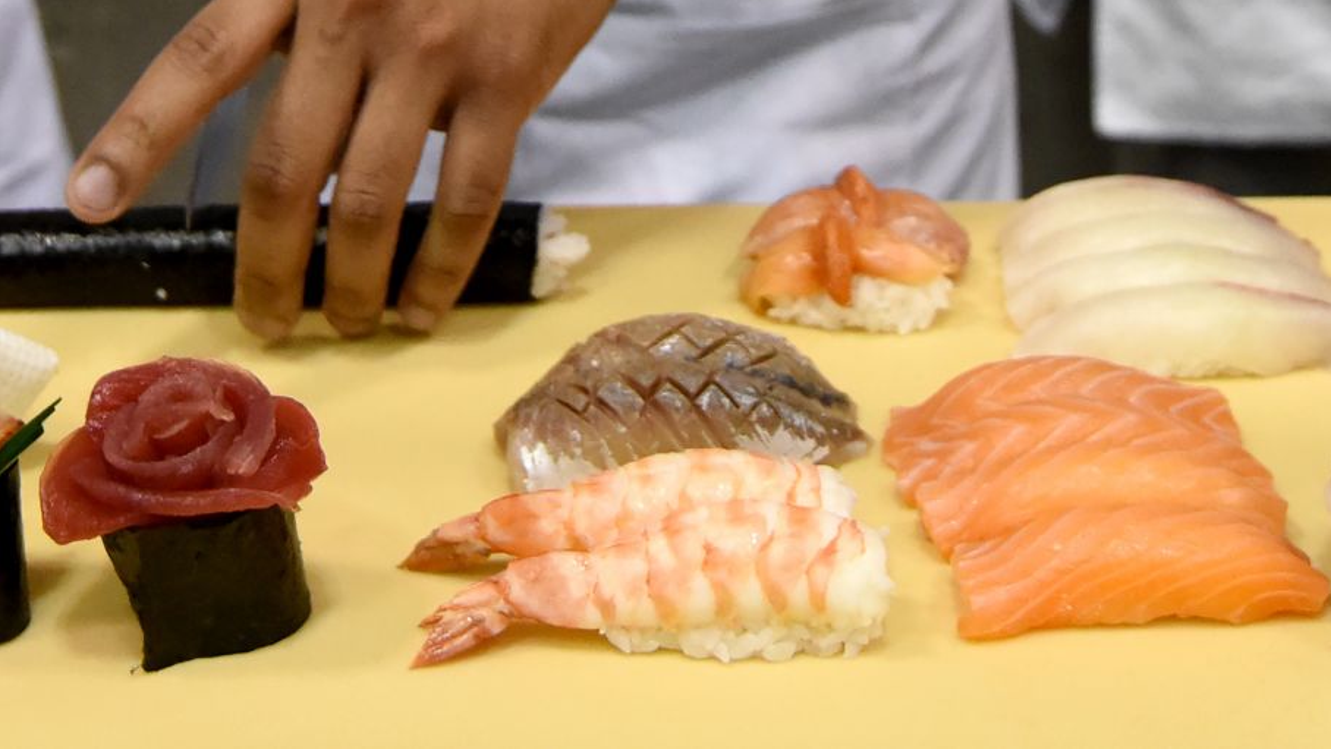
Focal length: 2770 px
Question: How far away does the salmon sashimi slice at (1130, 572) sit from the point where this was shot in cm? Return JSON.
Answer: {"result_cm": 58}

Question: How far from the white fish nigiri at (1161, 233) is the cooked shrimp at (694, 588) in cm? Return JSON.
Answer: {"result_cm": 20}

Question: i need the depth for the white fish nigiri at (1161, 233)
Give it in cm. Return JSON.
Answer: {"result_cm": 71}

